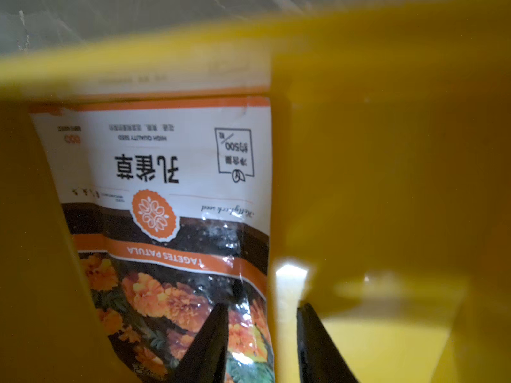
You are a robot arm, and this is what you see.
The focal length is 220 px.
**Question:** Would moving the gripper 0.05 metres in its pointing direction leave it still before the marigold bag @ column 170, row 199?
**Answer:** No.

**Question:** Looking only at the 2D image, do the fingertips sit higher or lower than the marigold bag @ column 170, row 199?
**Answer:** Lower.

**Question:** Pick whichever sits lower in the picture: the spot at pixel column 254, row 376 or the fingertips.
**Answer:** The spot at pixel column 254, row 376.

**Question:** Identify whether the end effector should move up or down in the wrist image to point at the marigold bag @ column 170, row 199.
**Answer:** Up.

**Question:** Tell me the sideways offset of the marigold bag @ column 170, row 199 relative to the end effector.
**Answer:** Left: 0.039 metres.

